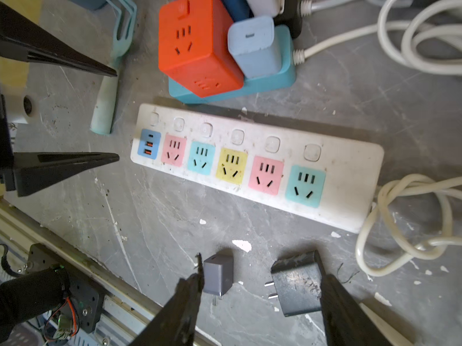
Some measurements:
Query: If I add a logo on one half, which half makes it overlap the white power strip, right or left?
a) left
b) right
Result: b) right
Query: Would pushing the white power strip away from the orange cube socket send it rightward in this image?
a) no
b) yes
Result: b) yes
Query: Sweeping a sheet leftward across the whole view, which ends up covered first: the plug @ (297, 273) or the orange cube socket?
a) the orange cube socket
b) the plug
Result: b) the plug
